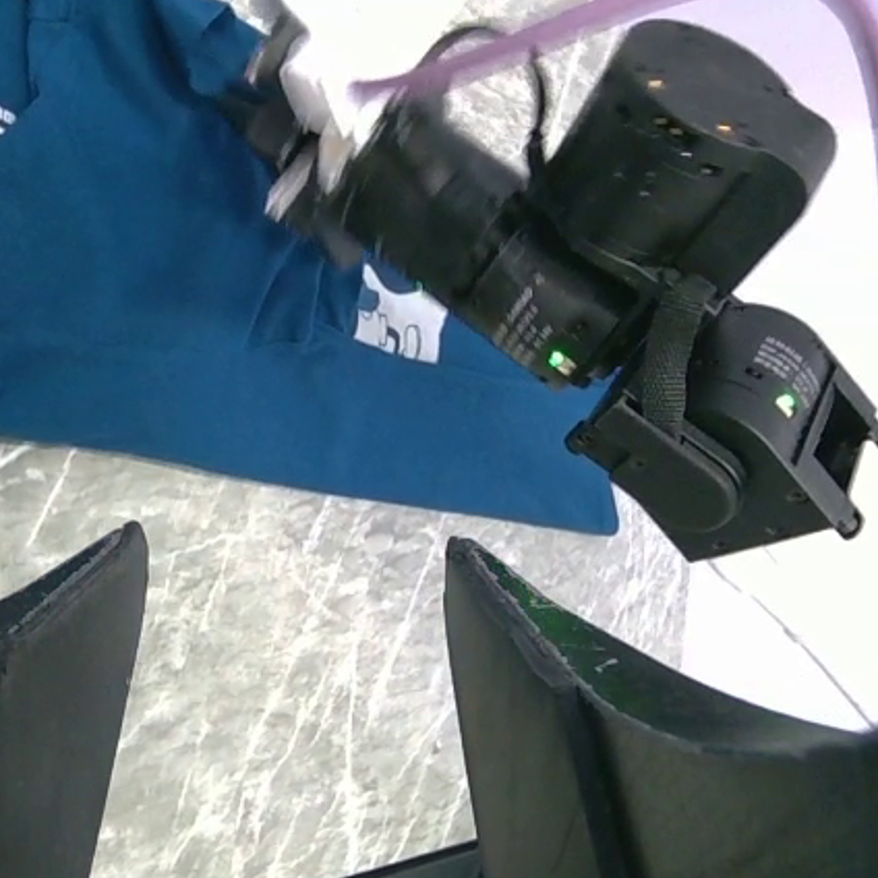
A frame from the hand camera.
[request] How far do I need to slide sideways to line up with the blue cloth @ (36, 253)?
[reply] 11.8 centimetres to the left.
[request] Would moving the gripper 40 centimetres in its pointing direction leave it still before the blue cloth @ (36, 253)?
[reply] No.
